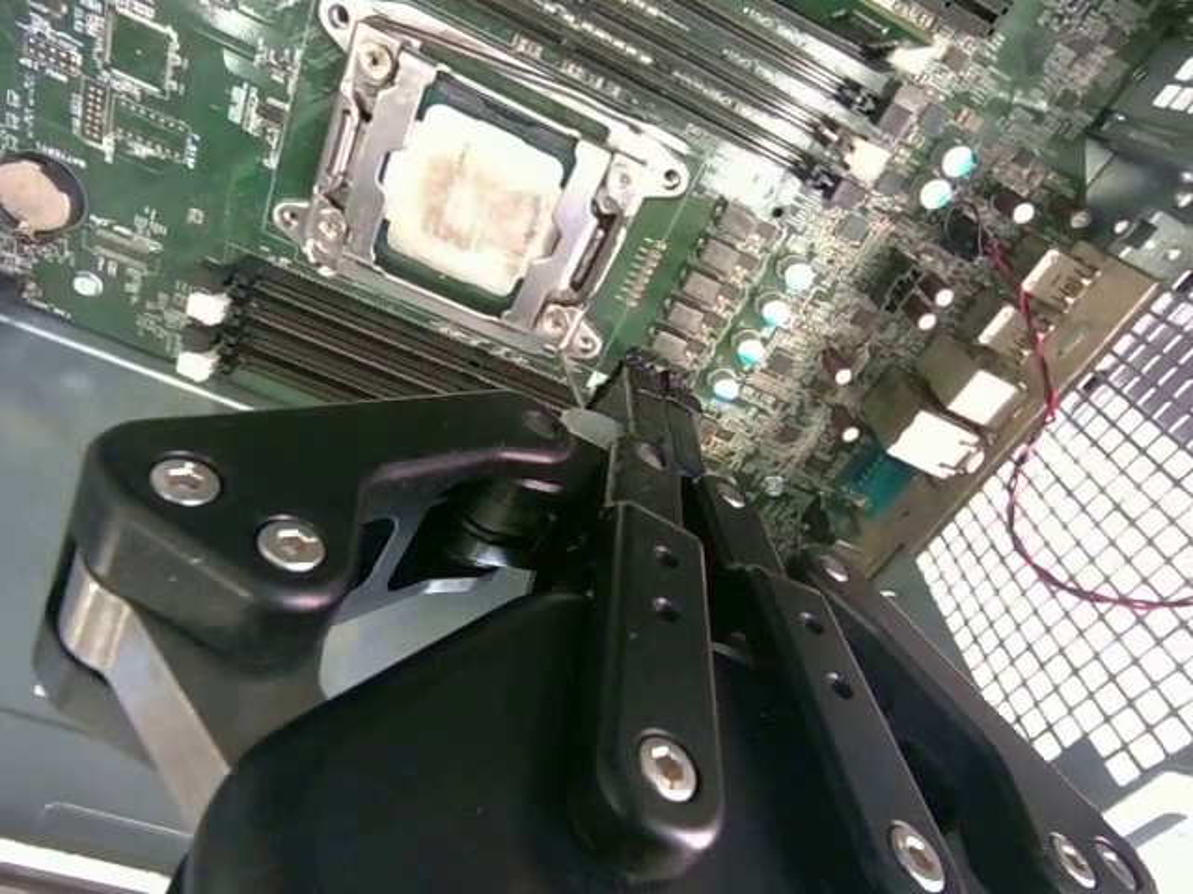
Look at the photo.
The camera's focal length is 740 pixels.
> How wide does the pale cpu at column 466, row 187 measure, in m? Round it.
0.05
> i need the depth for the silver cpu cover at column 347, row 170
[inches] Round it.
8
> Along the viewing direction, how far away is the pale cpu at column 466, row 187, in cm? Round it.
20
